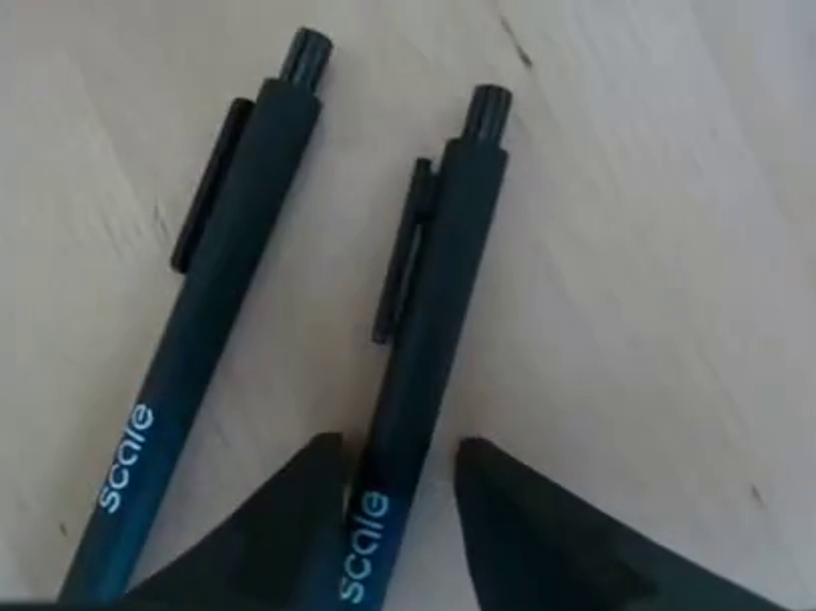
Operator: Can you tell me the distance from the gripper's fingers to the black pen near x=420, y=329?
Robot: 27 millimeters
